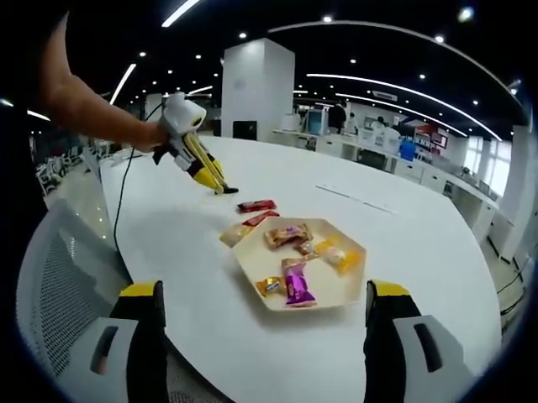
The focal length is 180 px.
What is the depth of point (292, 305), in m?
0.197
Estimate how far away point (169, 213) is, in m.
0.393
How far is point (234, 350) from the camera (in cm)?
14.8
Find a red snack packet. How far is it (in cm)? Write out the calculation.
Pixel: (262, 205)
Opposite edges: (238, 208), (274, 203)
Apparent span = √((274 − 238)² + (208 − 203)²) = 36 px
Real span ≈ 9.1 cm
Depth = focal length × real span ÷ apparent span = 180 × 9.1 ÷ 36 = 45.5 cm
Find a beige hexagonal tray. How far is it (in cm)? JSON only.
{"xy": [333, 289], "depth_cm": 22.9}
